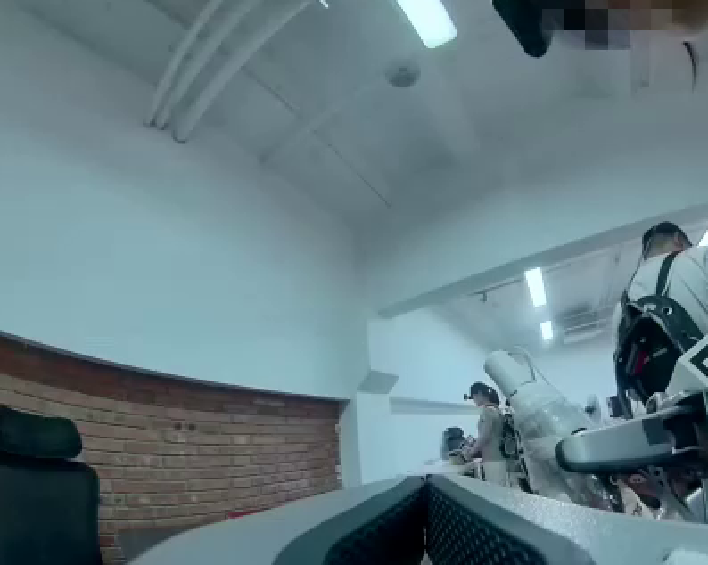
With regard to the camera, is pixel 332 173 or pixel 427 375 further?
pixel 427 375

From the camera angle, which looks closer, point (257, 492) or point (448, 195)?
point (257, 492)

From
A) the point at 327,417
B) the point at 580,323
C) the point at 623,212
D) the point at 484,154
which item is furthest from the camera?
the point at 580,323

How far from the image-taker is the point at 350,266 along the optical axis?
2.65 m

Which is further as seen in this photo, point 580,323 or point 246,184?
point 580,323

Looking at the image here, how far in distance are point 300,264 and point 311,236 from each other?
342 millimetres

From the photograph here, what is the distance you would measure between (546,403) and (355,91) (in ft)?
7.07

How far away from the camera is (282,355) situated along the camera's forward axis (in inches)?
67.94

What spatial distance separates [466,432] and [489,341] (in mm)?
2361

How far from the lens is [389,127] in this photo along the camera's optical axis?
2.18 meters

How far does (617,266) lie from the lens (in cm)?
322.8

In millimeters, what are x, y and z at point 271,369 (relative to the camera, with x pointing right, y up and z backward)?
(-518, -515, -1626)

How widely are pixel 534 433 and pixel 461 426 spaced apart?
4.14 m

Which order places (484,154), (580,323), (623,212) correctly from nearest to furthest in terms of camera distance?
(623,212)
(484,154)
(580,323)

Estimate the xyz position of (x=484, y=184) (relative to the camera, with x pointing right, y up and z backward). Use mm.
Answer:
(1026, 857, -2060)

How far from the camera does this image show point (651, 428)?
86 mm

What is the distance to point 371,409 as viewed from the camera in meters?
2.02

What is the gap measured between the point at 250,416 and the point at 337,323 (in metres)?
0.98

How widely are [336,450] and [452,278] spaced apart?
1.58m

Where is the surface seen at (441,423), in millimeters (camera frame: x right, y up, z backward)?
(1101, -1862, -3106)

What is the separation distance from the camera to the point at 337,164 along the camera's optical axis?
2330 mm

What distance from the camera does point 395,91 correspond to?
1.92 meters

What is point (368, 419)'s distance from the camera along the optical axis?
76.75 inches
